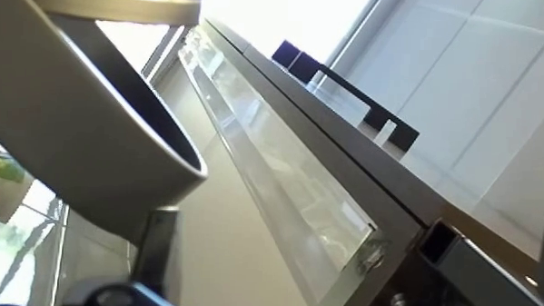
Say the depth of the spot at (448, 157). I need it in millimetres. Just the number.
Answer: 2768
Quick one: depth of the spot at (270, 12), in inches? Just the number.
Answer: 161.8
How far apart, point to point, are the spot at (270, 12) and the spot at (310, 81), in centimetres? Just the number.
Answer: 326.2
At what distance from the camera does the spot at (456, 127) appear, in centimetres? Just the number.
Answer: 283.1
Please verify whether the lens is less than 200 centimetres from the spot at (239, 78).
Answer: Yep.
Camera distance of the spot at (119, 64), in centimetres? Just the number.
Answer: 28.5
